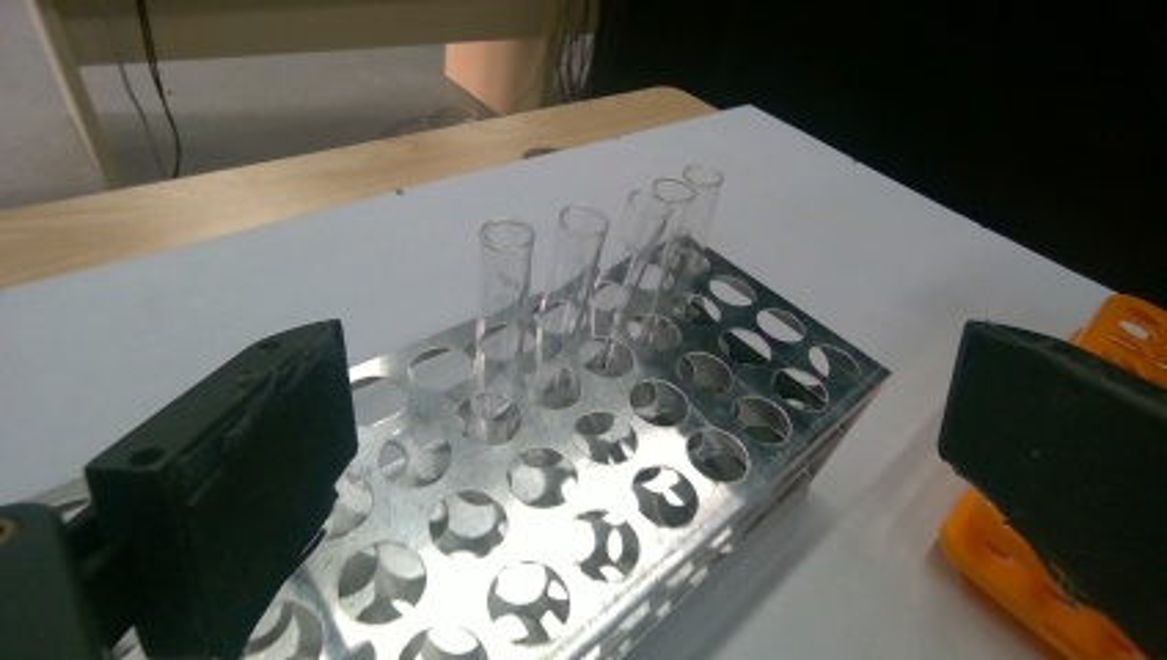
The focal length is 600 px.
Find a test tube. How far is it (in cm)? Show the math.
Location: (507, 328)
Endpoints: (478, 328), (527, 332)
Span in pixels = sqrt((527 - 478)^2 + (332 - 328)^2) = 49 px
Actual span: about 1.6 cm
Distance = focal length * actual span / span in pixels = 600 * 1.6 / 49 = 19.6 cm
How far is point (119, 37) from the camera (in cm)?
115.2
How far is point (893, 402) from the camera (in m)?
0.318
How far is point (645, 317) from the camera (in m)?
0.216
